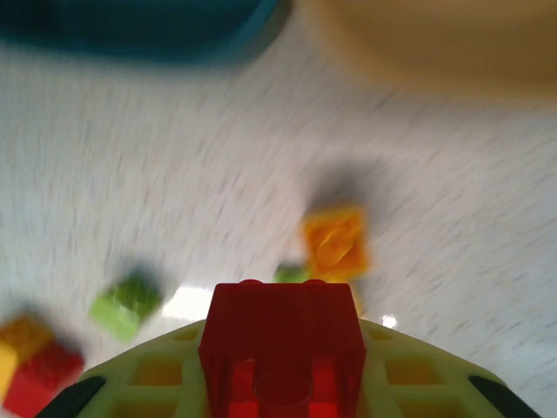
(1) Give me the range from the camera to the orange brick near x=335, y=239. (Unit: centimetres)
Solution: The depth is 17.0 centimetres.
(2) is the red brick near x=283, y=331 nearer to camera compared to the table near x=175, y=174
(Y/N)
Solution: Y.
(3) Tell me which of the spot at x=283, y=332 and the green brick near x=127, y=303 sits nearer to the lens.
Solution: The spot at x=283, y=332 is closer.
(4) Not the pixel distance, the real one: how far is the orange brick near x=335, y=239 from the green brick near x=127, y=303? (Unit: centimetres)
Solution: Best guess: 13.5 centimetres.
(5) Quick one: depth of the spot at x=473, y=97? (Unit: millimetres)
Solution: Maybe 186 millimetres.
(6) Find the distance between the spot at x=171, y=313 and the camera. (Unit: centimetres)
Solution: Around 23.6 centimetres.
